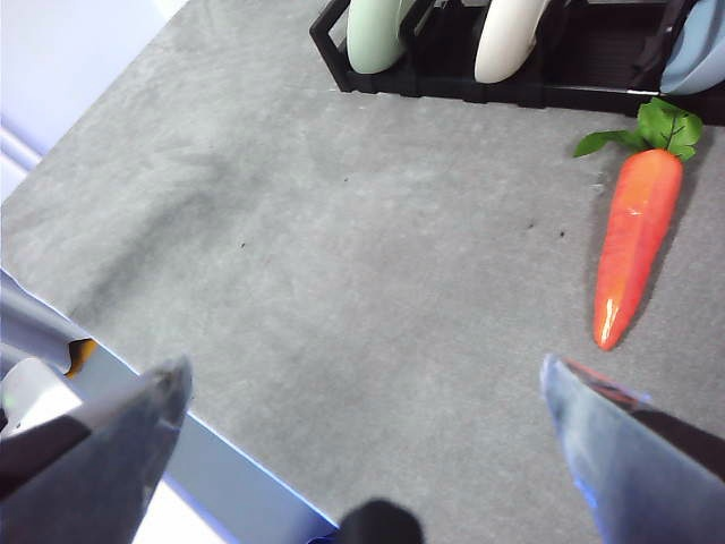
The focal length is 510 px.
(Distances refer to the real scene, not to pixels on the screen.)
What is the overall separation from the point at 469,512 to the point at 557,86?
33.6 cm

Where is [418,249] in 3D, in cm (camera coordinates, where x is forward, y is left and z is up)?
(42.0, -3.9, 1.7)

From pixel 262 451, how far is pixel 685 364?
0.956 feet

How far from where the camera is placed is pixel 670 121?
0.36 m

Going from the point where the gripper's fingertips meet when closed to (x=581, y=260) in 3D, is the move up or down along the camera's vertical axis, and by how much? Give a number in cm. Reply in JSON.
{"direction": "up", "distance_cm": 3.3}

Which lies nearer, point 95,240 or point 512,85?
point 512,85

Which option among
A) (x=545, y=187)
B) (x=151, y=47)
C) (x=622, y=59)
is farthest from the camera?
(x=151, y=47)

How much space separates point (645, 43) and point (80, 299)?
0.61 m

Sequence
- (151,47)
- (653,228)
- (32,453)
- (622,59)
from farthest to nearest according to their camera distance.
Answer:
(151,47)
(622,59)
(653,228)
(32,453)

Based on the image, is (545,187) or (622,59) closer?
(545,187)

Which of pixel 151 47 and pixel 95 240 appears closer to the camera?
pixel 95 240

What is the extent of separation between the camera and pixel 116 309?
53.1cm

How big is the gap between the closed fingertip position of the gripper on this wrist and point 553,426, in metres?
0.23

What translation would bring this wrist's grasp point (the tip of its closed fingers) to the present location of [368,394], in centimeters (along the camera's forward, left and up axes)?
(24.0, 0.2, -6.5)

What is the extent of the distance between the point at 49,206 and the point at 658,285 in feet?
2.38

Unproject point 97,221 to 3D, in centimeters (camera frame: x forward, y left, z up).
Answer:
(62.9, 33.5, 6.0)

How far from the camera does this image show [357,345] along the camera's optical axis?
39.8 centimetres

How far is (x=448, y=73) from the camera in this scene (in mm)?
500

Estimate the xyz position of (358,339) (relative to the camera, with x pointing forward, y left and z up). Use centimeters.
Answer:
(40.0, 1.0, -5.4)

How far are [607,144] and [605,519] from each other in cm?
36.2

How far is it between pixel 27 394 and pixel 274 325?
0.29 m

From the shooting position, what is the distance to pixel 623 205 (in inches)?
13.48

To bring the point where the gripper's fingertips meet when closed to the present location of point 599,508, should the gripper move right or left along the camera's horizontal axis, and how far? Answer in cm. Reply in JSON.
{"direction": "right", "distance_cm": 4.8}

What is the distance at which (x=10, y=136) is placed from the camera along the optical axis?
1.26m

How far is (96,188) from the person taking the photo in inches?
26.40

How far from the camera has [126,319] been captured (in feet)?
1.70

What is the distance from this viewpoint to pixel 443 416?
0.34 metres
